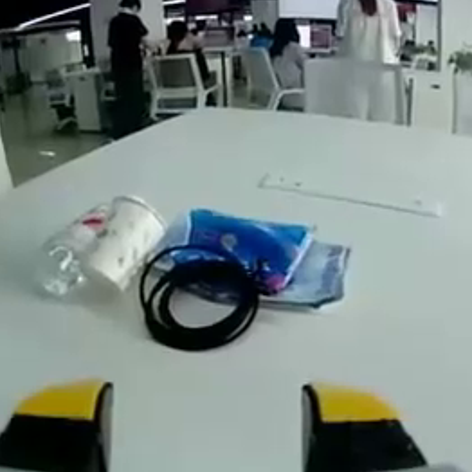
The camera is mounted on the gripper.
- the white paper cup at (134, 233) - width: 2 inches
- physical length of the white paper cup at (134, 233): 3 inches
